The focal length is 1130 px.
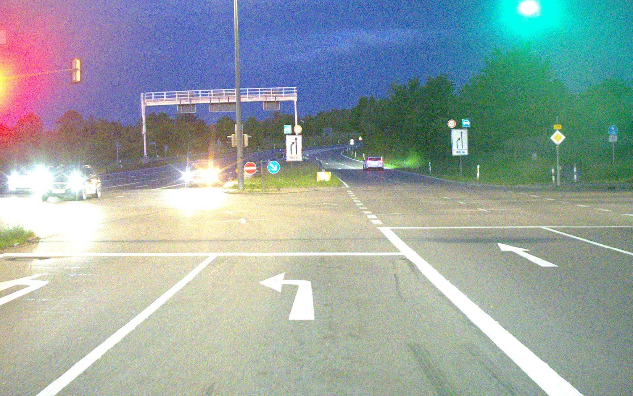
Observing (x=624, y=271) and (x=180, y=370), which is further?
(x=624, y=271)

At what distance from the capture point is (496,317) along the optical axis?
462 inches

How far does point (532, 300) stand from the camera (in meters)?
13.4

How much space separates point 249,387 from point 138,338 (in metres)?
2.56

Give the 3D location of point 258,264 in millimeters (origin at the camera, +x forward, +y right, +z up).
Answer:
(17872, -887, -1106)

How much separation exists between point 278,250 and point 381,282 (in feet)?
18.6

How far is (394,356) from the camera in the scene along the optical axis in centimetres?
925

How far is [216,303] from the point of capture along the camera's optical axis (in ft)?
42.7

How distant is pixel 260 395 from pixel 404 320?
13.8ft

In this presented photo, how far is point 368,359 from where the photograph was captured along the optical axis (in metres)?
9.18

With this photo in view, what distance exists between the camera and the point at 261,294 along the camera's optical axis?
13906 millimetres

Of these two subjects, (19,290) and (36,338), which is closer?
(36,338)

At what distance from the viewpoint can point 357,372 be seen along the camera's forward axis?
869 cm

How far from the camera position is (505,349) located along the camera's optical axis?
31.6 ft

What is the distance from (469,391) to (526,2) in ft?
75.6

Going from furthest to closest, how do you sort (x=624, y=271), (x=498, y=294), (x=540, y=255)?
1. (x=540, y=255)
2. (x=624, y=271)
3. (x=498, y=294)

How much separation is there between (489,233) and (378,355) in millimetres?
16066

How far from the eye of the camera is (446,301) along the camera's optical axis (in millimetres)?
12942

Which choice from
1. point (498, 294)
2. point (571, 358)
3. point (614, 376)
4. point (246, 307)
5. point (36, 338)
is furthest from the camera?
point (498, 294)

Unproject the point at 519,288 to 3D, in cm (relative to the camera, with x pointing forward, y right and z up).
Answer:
(1456, 265, -121)

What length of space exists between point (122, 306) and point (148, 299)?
0.91 meters

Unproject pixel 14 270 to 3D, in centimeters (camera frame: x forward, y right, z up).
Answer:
(1718, -456, -115)

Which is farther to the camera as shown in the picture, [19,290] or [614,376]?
[19,290]
